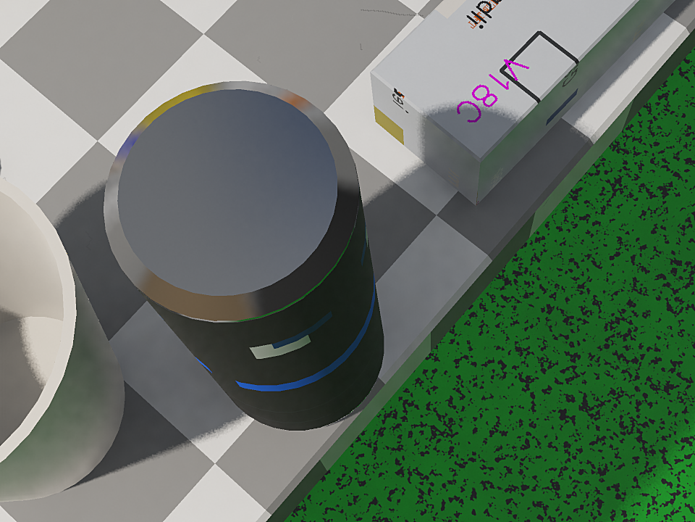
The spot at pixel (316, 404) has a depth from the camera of 31 centimeters.
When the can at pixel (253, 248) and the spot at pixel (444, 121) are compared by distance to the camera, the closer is the can at pixel (253, 248).
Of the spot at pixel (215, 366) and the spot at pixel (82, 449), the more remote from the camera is the spot at pixel (82, 449).
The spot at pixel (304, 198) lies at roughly 22 centimeters from the camera.
